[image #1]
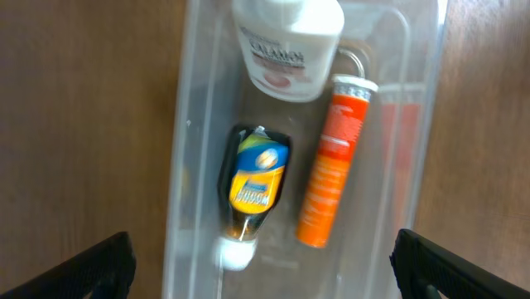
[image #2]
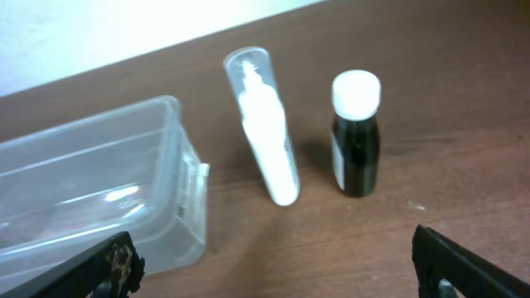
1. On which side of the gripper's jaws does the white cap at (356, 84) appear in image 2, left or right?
right
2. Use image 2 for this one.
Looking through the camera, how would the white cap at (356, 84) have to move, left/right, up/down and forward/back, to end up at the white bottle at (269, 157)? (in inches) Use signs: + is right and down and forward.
-2.3, 2.0, 1.1
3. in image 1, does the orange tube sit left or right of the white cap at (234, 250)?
right
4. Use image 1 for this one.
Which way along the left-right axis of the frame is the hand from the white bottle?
left
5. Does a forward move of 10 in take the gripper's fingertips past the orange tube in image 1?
Yep.
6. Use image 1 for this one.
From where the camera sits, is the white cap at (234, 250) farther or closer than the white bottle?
farther
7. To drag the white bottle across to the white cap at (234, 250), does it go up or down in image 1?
down
